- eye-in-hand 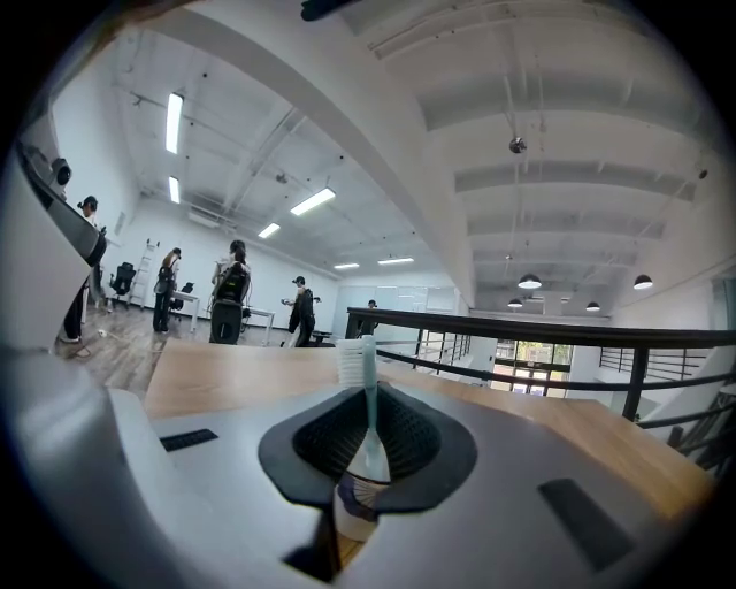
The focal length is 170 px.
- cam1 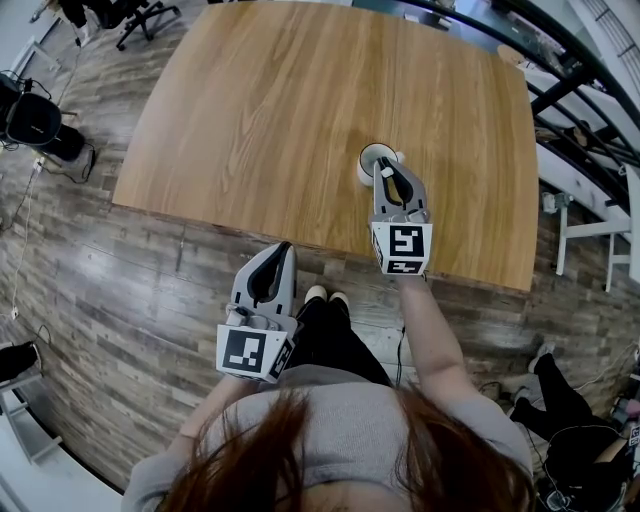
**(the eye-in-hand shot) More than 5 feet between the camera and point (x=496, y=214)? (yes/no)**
yes

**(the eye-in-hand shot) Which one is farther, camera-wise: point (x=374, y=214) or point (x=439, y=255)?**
Point (x=374, y=214) is deeper.

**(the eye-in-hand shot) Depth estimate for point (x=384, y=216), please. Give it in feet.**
Maybe 15.4 feet.

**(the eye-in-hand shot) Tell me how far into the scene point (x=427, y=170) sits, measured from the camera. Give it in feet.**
Estimated at 6.4 feet.

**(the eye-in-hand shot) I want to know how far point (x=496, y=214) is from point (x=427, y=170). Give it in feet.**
9.6 feet or so.

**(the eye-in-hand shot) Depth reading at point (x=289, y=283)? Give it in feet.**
I'd estimate 21.9 feet.

